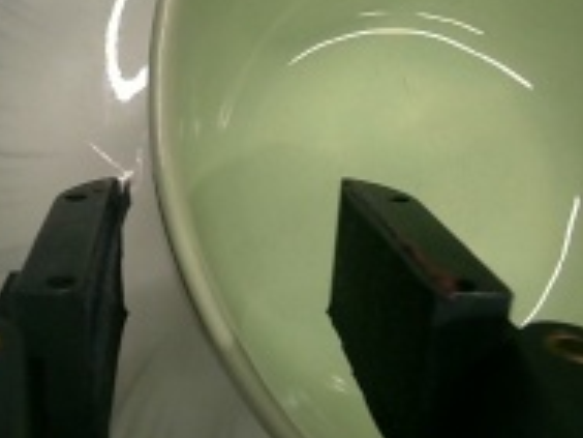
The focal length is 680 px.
distance from camera to the plate at (4, 110) (centimeters)? Answer in JSON. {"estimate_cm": 12.6}
distance from camera to the bowl at (500, 63) (centimeters)? Answer in JSON. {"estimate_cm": 16.1}
distance from camera to the point at (441, 13) (centimeters)? Answer in JSON. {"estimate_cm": 15.6}
distance from camera to the point at (429, 107) (centimeters)? Answer in JSON. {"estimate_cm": 16.1}
distance from camera to the point at (507, 100) (centimeters)? Answer in JSON. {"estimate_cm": 16.3}
distance from camera to the point at (361, 57) (centimeters)? Answer in JSON. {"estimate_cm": 15.5}
